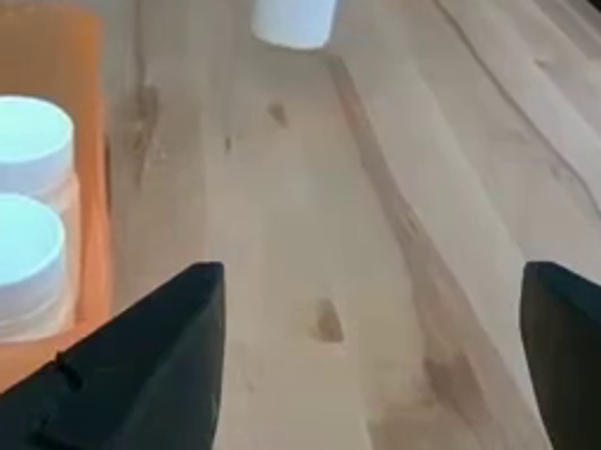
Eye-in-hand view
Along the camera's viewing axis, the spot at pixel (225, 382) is 10.1 inches out.
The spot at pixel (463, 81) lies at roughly 18.0 inches from the camera.
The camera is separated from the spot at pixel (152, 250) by 11.9 inches.
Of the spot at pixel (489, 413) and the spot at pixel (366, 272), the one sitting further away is the spot at pixel (366, 272).
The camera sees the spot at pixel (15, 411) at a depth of 2.6 inches.
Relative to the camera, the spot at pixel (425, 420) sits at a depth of 10.1 inches.
